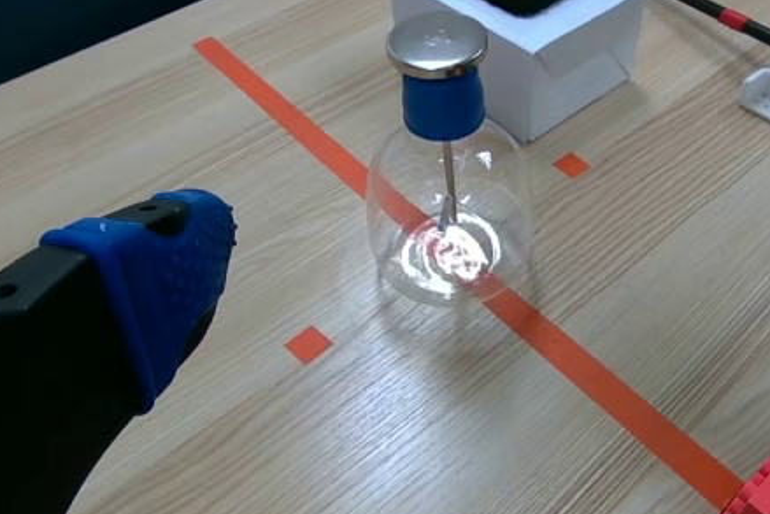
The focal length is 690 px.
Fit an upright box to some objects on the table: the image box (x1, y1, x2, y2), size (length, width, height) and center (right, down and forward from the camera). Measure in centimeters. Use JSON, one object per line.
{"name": "clear glass bottle", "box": [367, 12, 533, 303], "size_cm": [8.4, 6.3, 15.6], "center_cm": [3.2, -3.6, 35.7]}

